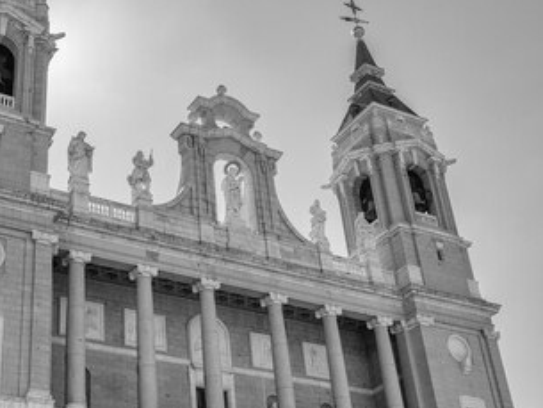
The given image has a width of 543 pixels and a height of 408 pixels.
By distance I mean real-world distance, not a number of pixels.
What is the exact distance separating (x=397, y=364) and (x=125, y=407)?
473 inches

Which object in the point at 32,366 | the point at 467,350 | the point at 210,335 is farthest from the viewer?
the point at 467,350

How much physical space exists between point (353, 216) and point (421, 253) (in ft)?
14.7

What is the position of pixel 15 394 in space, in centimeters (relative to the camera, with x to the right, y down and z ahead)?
(-726, 541, 2601)

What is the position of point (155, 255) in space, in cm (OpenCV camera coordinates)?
(-398, 178, 3190)

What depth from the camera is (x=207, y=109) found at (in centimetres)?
3709

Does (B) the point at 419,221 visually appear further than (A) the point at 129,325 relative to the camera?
Yes

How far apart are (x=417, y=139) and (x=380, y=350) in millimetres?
10760

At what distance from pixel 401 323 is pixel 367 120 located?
10254mm

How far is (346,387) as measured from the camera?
1343 inches

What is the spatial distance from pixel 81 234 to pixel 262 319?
8.78m

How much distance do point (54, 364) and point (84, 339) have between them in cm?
152

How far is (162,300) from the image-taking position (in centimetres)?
3399

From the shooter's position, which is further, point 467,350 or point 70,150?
point 467,350

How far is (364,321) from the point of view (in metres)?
38.2

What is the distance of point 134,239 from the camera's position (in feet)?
103

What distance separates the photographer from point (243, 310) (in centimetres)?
3573

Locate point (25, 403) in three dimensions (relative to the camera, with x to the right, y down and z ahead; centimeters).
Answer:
(-694, 564, 2596)

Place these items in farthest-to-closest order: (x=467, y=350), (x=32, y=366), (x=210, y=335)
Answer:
(x=467, y=350) > (x=210, y=335) > (x=32, y=366)

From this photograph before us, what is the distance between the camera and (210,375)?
3119cm

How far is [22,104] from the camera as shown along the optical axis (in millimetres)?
31277

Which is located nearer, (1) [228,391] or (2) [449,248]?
(1) [228,391]

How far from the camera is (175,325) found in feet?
111
